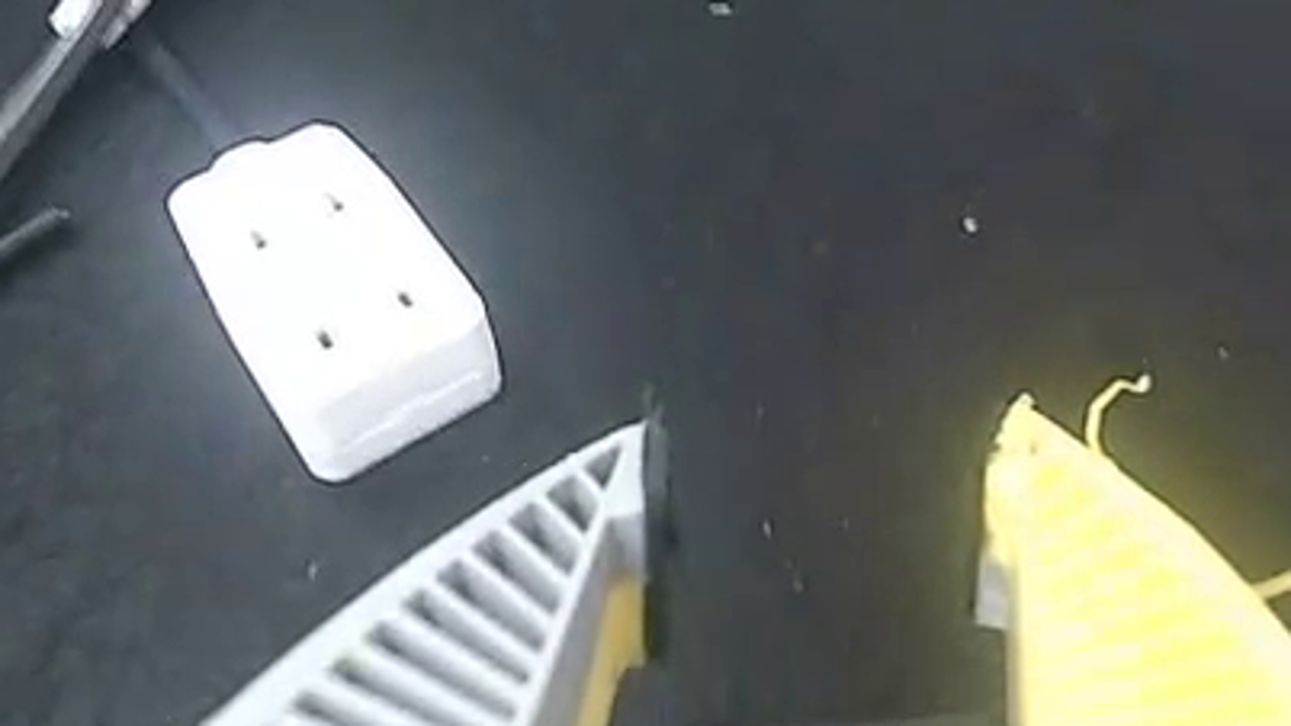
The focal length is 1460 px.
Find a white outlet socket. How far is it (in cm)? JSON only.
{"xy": [332, 300], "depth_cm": 20.2}
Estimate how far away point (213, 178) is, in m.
0.219
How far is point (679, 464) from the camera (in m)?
0.215
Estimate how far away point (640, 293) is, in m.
0.233
